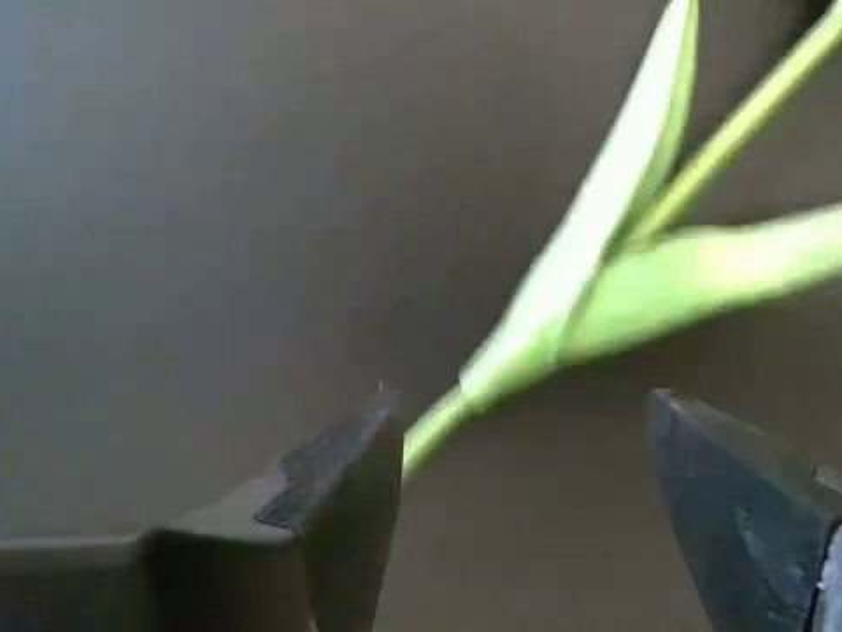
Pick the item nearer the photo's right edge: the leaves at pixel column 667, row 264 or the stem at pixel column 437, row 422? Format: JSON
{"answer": "the leaves"}
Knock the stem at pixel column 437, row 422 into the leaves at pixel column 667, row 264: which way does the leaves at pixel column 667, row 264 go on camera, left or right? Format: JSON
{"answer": "right"}
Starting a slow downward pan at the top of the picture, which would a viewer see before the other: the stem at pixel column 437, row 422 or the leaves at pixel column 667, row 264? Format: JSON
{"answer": "the leaves"}
